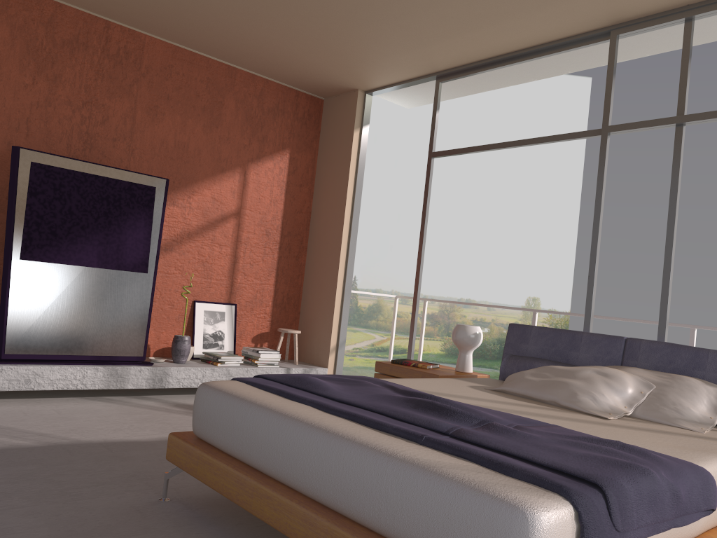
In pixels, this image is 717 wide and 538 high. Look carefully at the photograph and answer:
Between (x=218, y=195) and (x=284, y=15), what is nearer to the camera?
(x=284, y=15)

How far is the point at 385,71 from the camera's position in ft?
19.2

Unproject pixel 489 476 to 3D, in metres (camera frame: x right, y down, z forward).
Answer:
(0.37, 0.58, 1.74)

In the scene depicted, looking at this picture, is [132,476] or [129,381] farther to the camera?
[129,381]

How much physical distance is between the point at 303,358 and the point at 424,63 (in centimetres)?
321

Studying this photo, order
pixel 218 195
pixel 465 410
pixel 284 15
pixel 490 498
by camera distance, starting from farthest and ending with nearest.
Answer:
pixel 218 195
pixel 284 15
pixel 465 410
pixel 490 498

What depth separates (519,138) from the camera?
2370cm

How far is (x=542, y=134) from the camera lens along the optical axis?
23738 millimetres

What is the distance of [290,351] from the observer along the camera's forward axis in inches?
263

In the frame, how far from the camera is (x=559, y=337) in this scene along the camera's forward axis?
13.3 ft

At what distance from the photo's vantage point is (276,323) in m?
6.55

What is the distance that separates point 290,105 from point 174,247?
199 centimetres

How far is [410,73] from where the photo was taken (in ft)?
19.1

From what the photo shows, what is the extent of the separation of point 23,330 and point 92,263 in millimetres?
699

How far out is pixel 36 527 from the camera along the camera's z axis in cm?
242

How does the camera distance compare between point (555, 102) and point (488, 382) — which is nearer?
point (488, 382)

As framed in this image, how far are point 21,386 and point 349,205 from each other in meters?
3.39

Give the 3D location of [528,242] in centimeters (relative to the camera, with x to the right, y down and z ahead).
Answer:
(647, -102, 2355)

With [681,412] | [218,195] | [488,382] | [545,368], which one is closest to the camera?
[681,412]

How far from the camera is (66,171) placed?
4762 millimetres

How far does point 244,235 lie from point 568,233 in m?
19.6

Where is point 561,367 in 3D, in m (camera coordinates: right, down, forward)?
(1.14, 0.55, 3.48)

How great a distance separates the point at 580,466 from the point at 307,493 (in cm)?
91
